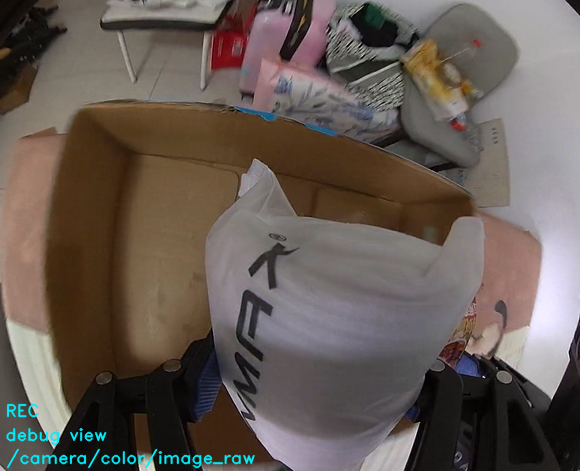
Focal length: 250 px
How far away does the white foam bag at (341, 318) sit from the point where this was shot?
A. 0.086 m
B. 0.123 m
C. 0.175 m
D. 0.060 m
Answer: D
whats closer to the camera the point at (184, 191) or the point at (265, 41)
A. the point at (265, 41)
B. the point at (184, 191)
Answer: B
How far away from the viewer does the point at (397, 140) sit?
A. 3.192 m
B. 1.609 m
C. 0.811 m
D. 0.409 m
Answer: C
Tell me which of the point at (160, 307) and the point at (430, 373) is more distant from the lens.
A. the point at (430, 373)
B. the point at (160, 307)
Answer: B
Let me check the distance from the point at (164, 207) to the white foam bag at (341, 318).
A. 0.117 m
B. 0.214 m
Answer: B
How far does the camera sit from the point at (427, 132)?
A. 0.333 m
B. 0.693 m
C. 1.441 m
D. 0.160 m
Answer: B
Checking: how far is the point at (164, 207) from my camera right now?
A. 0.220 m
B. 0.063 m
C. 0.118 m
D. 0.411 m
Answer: A
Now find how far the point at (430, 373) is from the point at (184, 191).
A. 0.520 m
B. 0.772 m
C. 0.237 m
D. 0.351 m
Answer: C
